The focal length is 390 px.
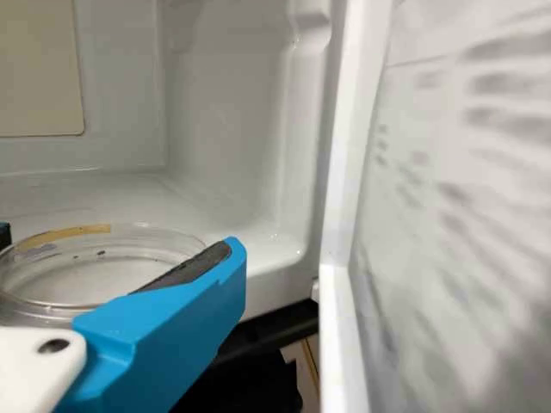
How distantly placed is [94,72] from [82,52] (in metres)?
0.02

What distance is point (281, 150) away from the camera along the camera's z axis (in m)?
0.25

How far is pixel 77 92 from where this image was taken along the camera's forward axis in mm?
363

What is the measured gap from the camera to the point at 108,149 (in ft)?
1.29

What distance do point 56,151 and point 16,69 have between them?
0.08 meters

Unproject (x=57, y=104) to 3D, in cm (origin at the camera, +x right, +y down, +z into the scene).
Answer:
(-20.1, -9.3, 36.0)

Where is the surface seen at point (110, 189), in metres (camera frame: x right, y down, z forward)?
(-0.149, -0.015, 0.353)

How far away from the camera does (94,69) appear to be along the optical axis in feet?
1.20

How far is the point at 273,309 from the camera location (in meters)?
0.24

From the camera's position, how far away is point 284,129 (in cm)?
24.5

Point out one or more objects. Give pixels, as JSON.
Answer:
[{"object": "clear petri dish", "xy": [95, 276]}]

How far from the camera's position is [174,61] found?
1.215 ft

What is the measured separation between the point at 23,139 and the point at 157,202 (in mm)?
142

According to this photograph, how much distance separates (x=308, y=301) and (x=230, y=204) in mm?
109

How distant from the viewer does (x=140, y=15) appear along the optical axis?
368mm
